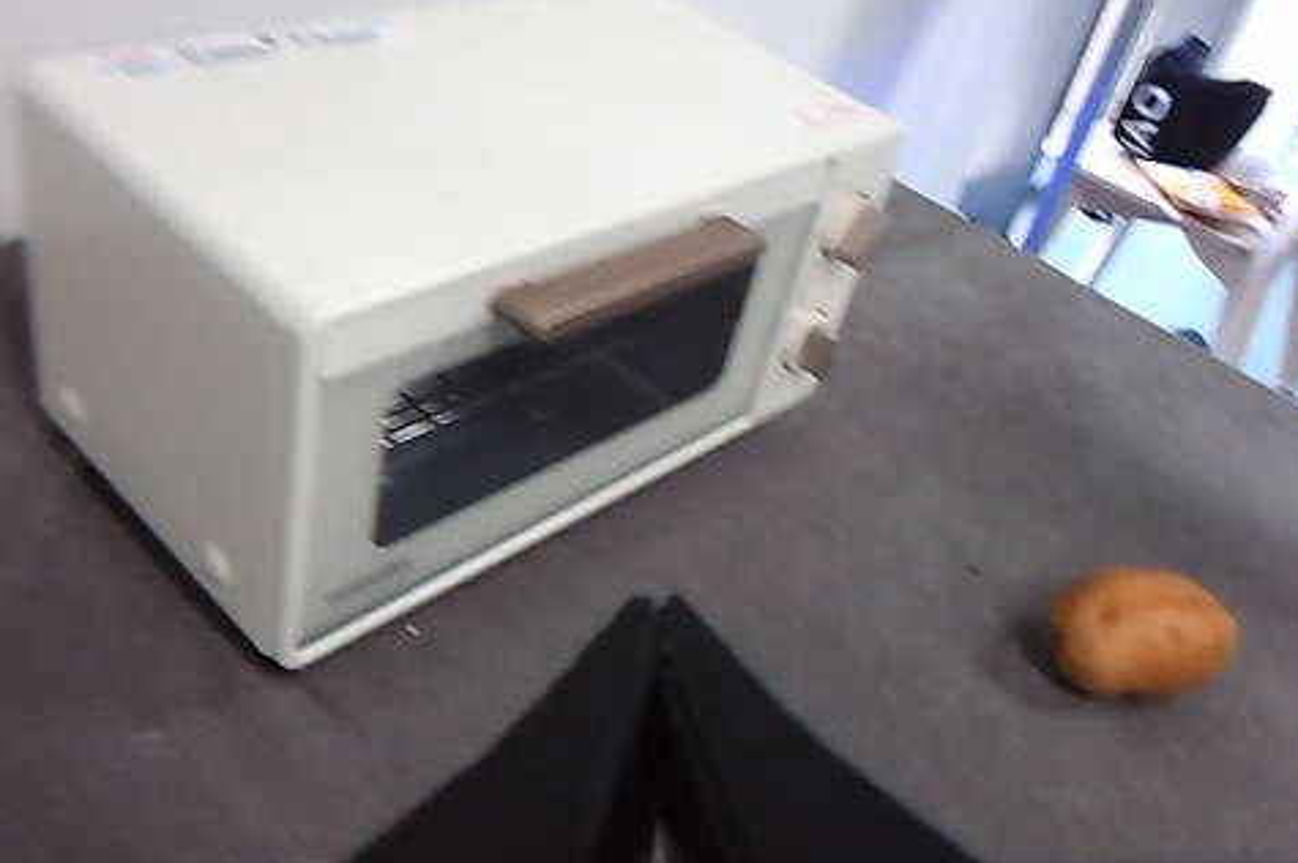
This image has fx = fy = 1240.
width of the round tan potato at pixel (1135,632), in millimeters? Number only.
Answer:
61
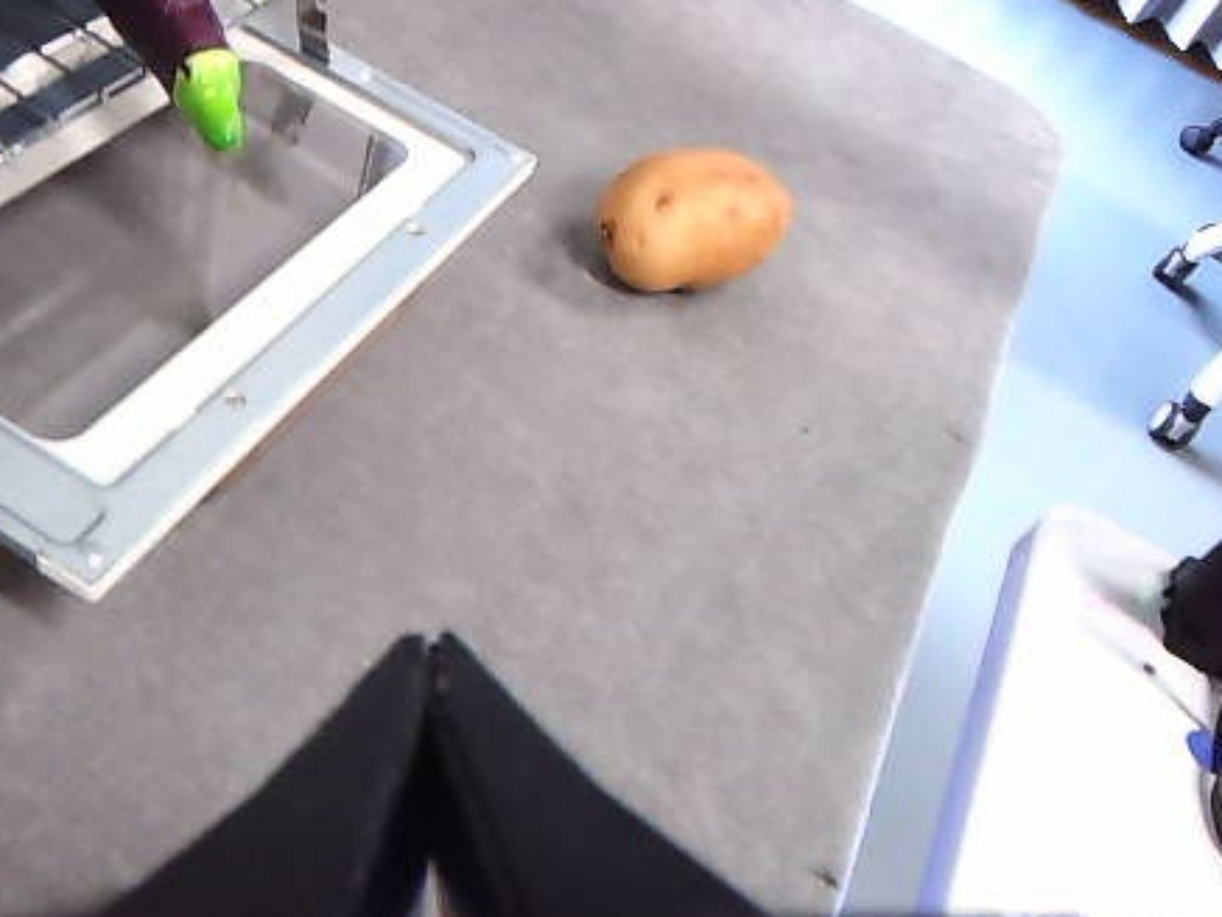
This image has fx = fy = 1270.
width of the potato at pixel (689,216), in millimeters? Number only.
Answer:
61
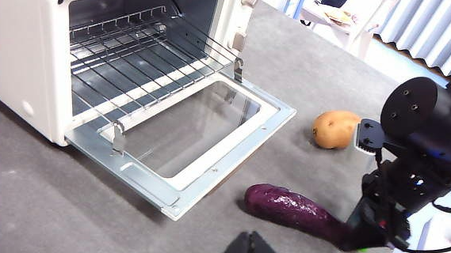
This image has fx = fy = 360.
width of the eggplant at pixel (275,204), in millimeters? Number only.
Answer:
41
